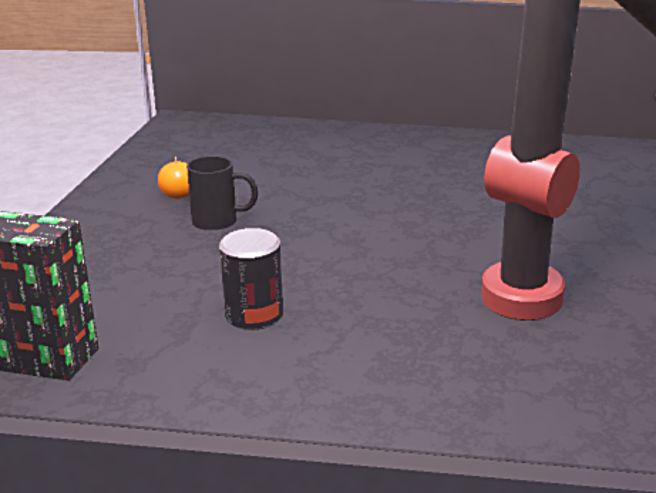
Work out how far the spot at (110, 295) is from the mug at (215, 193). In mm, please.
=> about 234 millimetres
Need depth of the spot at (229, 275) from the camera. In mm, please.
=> about 1155 millimetres
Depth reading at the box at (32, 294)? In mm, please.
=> about 1058 millimetres
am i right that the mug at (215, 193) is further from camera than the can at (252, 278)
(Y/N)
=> Y
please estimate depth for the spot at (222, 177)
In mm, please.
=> about 1406 millimetres
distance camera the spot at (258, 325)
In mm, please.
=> about 1180 millimetres
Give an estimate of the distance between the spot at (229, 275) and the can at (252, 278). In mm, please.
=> about 29 millimetres
